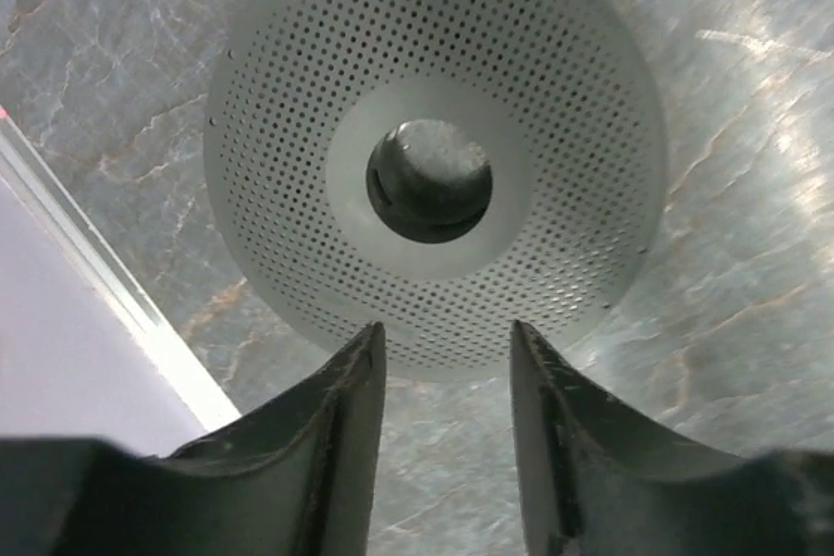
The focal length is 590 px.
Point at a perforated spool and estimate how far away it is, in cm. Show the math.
Pixel: (423, 20)
Endpoints: (205, 150), (664, 150)
Span in pixels = 664 - 205 = 459 px
Actual span ≈ 19.3 cm
Distance = focal length · actual span / span in pixels = 590 · 19.3 / 459 = 24.8 cm
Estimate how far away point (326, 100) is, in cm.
24.0
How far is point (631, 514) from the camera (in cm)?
5.1
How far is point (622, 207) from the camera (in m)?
0.25
